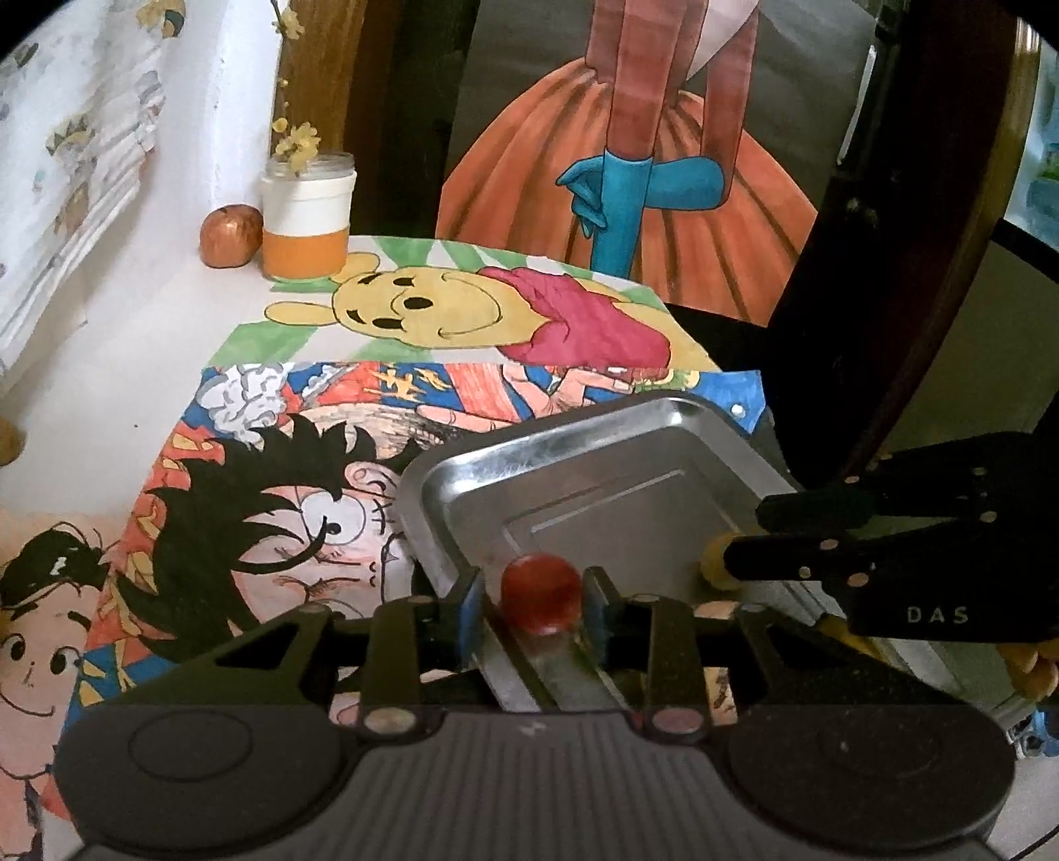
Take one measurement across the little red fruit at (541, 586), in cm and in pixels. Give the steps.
Physical size ≈ 3.0 cm
Edge pixels: (541, 554), (541, 635)
Size in pixels = 635 - 554 = 81 px
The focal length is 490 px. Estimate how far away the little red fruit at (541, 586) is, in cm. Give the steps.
Depth = focal length × physical size / size in pixels = 490 × 3.0 / 81 = 18.1 cm
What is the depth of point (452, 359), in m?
0.30
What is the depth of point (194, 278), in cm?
33.8
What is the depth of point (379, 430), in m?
0.25
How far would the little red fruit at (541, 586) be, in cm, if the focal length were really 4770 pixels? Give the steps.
Depth = focal length × physical size / size in pixels = 4770 × 3.0 / 81 = 176.7 cm
